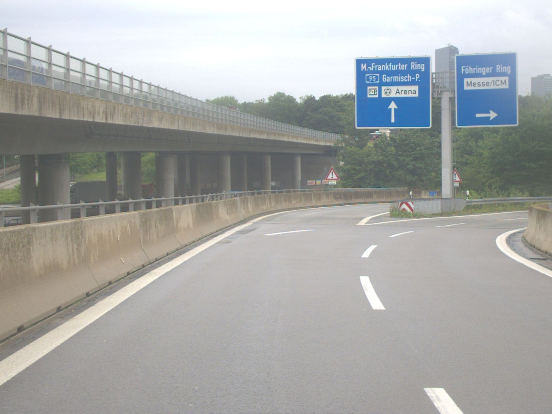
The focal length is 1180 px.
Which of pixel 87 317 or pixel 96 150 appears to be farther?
pixel 96 150

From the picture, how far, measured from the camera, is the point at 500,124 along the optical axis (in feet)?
229

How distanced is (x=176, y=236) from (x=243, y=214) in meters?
21.4

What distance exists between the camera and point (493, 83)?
69.7m

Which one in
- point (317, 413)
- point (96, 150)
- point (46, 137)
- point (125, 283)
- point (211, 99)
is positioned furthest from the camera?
point (211, 99)

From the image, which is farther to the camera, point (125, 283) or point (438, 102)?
point (438, 102)

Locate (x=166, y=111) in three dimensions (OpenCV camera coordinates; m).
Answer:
(-4.48, -3.87, 48.53)

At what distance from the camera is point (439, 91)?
70.9m

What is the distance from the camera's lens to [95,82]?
3492cm

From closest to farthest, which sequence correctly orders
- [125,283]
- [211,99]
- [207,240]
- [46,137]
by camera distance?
[125,283]
[207,240]
[46,137]
[211,99]

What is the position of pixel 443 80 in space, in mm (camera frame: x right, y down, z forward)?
(10018, -7522, 70491)

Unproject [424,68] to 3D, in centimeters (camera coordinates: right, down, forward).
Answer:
(896, -827, 7110)

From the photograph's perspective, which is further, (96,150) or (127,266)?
(96,150)

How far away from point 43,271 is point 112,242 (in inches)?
191

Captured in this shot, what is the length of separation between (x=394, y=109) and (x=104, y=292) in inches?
2247

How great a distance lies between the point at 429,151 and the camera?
71.0m

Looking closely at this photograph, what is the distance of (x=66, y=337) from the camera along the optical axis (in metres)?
11.9

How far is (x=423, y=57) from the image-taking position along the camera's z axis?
71.1 metres

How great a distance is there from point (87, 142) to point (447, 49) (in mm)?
27985

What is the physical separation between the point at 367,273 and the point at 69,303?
8467 millimetres

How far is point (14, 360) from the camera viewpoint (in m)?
10.4

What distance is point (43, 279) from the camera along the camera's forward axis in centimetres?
1312

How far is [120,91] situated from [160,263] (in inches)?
695
